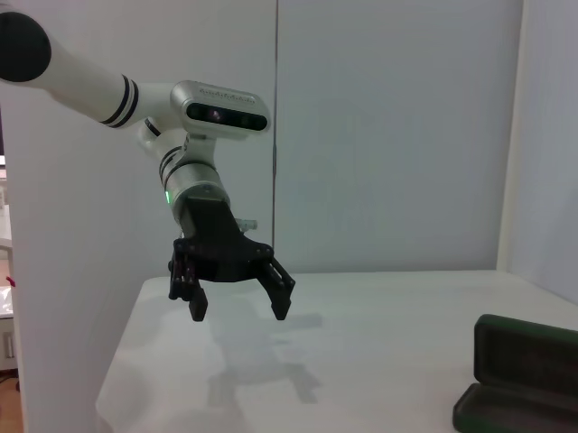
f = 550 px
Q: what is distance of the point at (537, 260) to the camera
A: 89.2 centimeters.
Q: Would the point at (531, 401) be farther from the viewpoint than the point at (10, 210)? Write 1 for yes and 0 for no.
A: 0
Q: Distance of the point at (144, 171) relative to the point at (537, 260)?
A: 64.0 centimeters.
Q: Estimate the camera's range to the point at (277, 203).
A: 89.3 centimeters.
